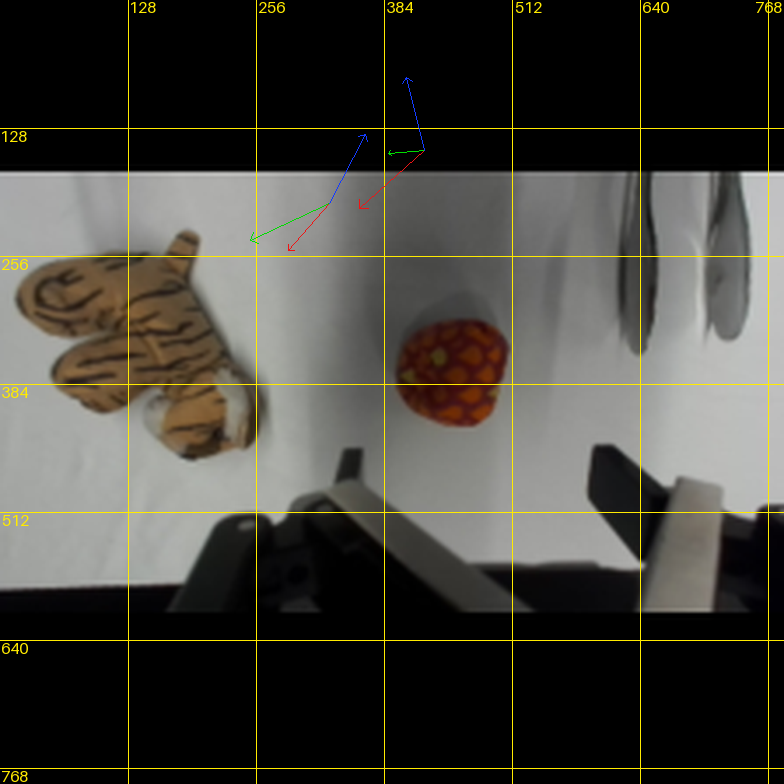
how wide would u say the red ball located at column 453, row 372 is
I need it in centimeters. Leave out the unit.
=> 6.3
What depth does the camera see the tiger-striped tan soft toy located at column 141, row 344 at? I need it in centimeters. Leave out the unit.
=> 21.9
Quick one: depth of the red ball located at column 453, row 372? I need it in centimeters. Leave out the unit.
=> 24.1
